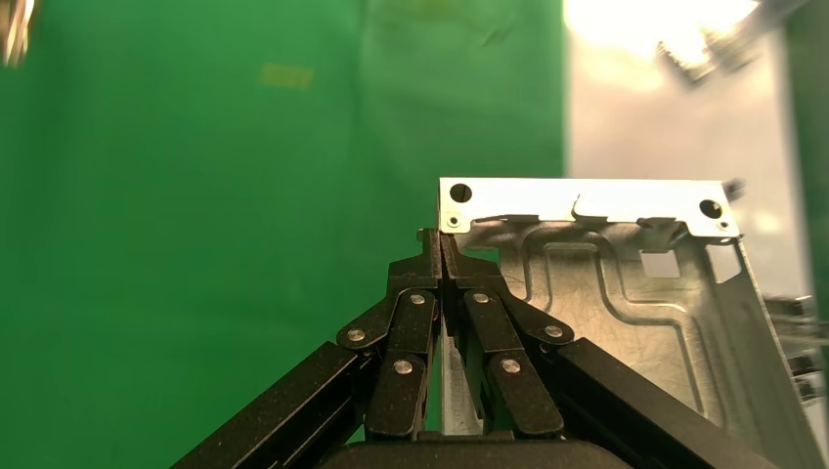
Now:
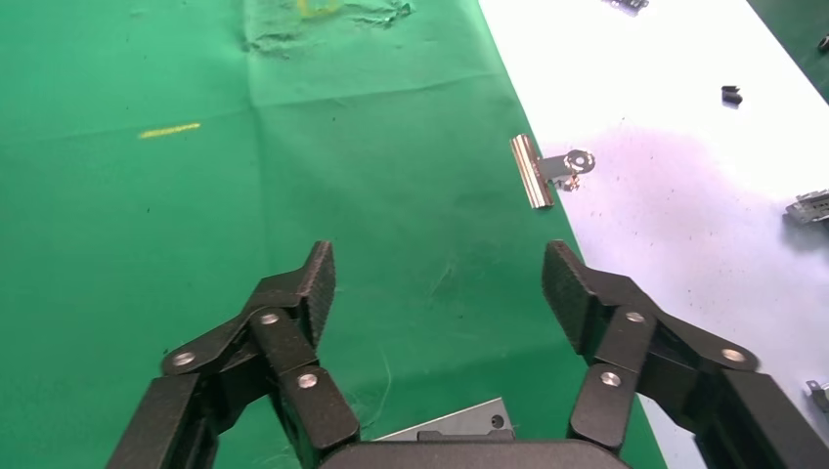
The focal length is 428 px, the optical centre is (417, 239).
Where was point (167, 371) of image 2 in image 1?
on the gripper
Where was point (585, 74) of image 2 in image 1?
[626, 146]
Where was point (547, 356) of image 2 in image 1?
hidden
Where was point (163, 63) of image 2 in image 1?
[293, 9]
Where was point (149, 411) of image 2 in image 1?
on the gripper
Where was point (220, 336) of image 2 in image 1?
on the gripper
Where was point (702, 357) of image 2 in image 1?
on the gripper
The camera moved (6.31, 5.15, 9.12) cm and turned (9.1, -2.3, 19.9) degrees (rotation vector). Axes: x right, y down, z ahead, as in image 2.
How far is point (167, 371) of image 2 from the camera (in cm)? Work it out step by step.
In image 1: it moves with the camera, so can't triangulate
Depth ≈ 9.2 cm
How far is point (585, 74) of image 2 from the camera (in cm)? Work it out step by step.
In image 1: (626, 146)
Lens distortion: small
Without the rotation = (626, 146) rotated by (-9.1, 2.3, -19.9) degrees = (608, 146)
Shift in y = 146 - 74 = 72 px
Pixels from centre = 146 - 239 = -93 px
Depth = (focal length × move down - pixels from centre × move ahead) / shift = (428 × 5.15 - (-93) × 9.12) / 72 = (2204.2 - (-848.16)) / 72 = 3052.36 / 72 = 42.4 cm
